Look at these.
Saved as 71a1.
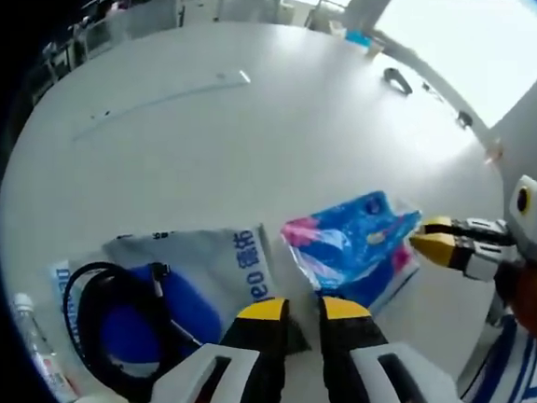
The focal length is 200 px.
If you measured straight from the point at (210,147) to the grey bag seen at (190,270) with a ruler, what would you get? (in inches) 5.0 inches
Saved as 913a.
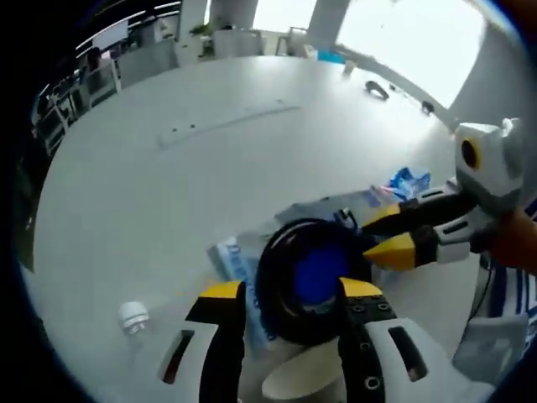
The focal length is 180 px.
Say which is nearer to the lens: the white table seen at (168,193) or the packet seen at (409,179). the white table
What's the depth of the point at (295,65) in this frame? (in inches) 24.6 inches
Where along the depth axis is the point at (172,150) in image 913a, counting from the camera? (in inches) 8.7 inches
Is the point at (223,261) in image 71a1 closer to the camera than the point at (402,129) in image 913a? yep
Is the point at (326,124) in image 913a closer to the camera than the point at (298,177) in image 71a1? nope
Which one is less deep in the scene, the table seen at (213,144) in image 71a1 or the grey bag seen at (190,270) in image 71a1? the grey bag
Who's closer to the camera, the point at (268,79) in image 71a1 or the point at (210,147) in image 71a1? the point at (210,147) in image 71a1
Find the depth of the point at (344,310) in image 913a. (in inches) 3.1 inches
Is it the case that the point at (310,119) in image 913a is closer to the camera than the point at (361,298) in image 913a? nope
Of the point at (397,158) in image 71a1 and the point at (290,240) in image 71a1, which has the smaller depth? the point at (290,240) in image 71a1
